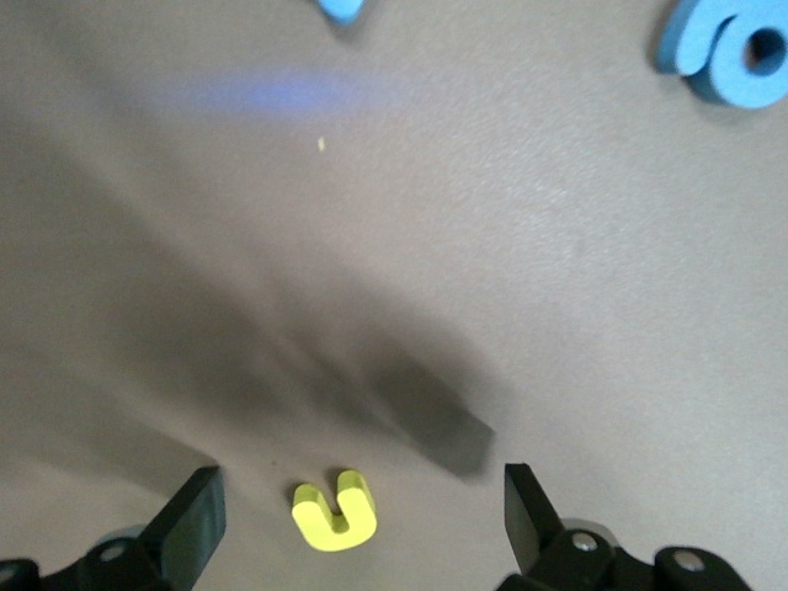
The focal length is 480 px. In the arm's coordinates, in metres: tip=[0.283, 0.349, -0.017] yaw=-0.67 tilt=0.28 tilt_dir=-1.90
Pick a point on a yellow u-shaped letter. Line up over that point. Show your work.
Yellow u-shaped letter: at (337, 538)
Spot straight below the gripper: (365, 470)
Offset right in the image ≈ -0.010 m
Offset up in the image ≈ -0.009 m
Image right, in the arm's axes = (cos(yaw), sin(yaw)) = (cos(-0.67), sin(-0.67)) = (0.784, -0.621)
Image up, in the arm's axes = (-sin(yaw), cos(yaw)) = (0.621, 0.784)
Move = offset right * image right + offset up * image up = -0.010 * (0.784, -0.621) + (-0.009) * (0.621, 0.784) = (-0.013, -0.001) m
Goal = tip + move = (0.283, 0.349) + (-0.013, -0.001) = (0.270, 0.348) m
Length of the move = sqrt((-0.013)^2 + (-0.001)^2) = 0.013 m
Lined up before the move (within 0.02 m)? 0.013 < 0.02, so yes
